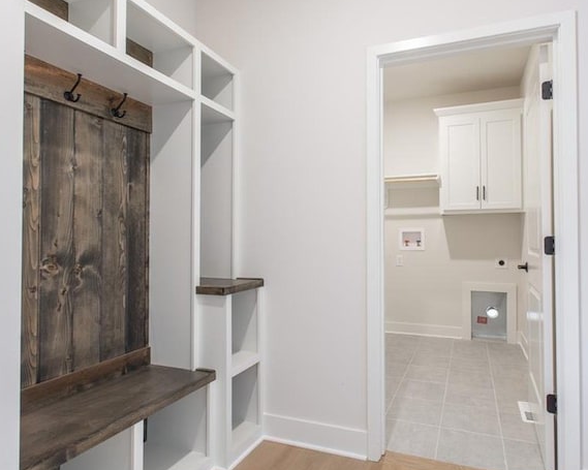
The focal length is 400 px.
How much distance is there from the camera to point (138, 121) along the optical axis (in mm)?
2044

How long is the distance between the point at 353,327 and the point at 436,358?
2.10m

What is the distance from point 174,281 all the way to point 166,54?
1169mm

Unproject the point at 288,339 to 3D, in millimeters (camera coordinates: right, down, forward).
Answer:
(-29, 585, 2262)

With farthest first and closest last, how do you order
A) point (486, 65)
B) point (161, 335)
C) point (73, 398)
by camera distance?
point (486, 65), point (161, 335), point (73, 398)

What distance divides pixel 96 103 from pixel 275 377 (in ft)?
5.50

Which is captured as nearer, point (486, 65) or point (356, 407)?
point (356, 407)

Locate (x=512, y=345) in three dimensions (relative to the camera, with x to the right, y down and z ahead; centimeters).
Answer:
(229, 116, 427)

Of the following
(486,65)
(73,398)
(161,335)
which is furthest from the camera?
(486,65)

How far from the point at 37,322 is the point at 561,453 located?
228 centimetres

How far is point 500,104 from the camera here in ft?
13.3

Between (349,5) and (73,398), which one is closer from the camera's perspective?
(73,398)

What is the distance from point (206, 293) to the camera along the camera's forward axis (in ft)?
6.50

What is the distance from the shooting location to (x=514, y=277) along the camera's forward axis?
14.3 feet

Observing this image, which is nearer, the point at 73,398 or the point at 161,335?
the point at 73,398

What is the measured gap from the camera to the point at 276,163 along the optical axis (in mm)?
2300

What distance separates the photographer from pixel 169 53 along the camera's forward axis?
206 centimetres

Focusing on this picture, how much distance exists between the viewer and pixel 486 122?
4114 millimetres

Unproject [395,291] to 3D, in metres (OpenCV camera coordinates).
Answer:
(1.21, 0.68, 4.86)

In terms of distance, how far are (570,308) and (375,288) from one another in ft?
2.75

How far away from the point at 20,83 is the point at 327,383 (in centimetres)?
191

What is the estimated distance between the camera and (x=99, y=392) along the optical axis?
1.68 meters

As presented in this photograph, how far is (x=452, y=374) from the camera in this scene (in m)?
3.40
